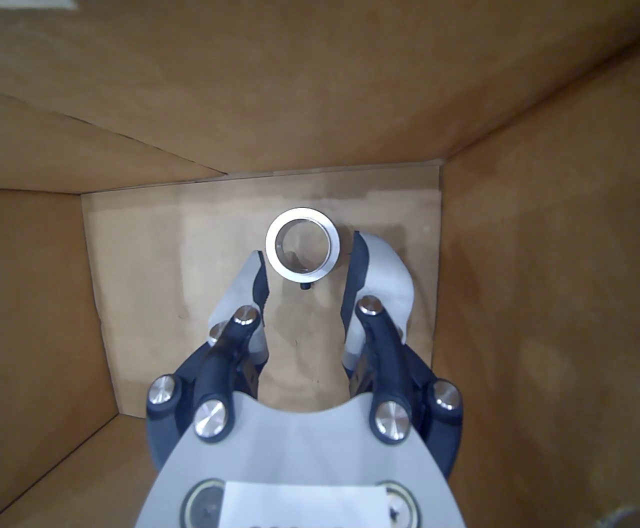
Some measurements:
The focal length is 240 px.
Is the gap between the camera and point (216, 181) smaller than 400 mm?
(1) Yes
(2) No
(1) Yes

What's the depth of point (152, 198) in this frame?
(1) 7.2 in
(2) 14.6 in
(1) 7.2 in

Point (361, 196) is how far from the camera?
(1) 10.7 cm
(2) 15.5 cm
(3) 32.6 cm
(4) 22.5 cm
(2) 15.5 cm

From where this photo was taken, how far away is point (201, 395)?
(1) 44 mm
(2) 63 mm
(2) 63 mm

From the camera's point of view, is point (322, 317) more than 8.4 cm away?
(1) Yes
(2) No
(1) Yes

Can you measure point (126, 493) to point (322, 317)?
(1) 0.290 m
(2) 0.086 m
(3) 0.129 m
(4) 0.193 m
(4) 0.193 m

